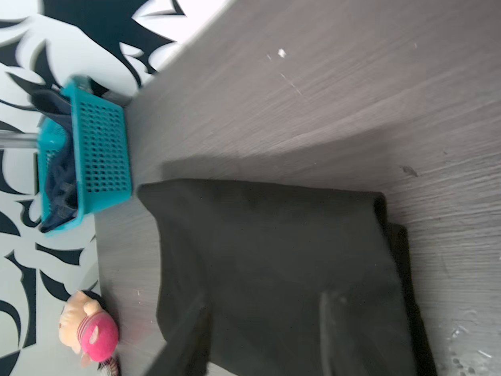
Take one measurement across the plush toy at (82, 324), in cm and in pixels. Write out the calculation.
True span ≈ 16.5 cm
Opposite edges: (65, 304), (110, 357)
Span in pixels = √((110 - 65)² + (357 - 304)²) = 70 px
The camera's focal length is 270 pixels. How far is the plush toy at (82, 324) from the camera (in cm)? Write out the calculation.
Depth = focal length × true span / span in pixels = 270 × 16.5 / 70 = 63.6 cm
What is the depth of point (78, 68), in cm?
50.9
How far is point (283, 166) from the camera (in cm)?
30.5
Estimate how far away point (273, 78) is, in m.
0.318
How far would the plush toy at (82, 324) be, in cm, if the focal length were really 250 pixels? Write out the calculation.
Depth = focal length × true span / span in pixels = 250 × 16.5 / 70 = 58.9 cm
